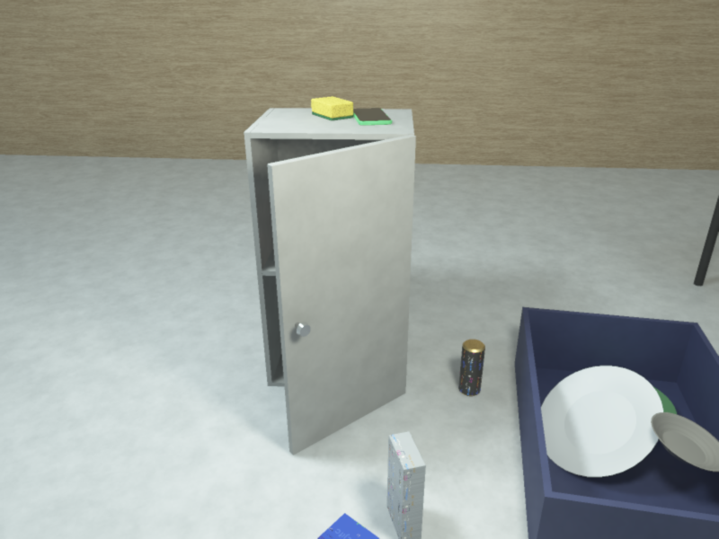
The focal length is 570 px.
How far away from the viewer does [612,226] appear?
7.672 feet

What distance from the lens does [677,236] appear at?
2.244 m

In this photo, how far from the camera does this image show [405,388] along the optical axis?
137.3 cm

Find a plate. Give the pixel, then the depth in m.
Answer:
(600, 420), 1.191 m

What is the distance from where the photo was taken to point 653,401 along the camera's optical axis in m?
1.140

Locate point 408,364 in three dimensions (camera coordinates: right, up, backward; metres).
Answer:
(0.128, -0.247, -1.491)

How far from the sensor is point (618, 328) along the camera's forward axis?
137.9 centimetres

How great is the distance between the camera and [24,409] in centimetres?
133.8

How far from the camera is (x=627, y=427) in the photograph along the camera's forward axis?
3.768 ft

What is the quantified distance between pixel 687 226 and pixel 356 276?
5.950 feet

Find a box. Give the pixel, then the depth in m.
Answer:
[405, 486], 0.949 m

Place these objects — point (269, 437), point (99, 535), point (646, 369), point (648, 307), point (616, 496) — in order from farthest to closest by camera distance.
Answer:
1. point (648, 307)
2. point (646, 369)
3. point (269, 437)
4. point (616, 496)
5. point (99, 535)

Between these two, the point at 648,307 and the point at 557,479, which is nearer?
the point at 557,479

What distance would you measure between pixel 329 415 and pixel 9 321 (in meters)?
1.088

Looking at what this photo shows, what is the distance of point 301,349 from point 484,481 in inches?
17.72

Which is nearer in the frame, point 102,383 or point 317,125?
point 317,125

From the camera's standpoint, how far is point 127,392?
4.569ft

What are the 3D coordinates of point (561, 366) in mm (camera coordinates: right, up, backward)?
(513, -245, -1455)

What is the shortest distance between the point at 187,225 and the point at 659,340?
70.24 inches

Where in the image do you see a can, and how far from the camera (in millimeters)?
(471,367), 1332 millimeters

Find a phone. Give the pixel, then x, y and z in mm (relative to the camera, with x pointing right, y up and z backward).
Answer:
(371,117), at (26, 326, -1225)
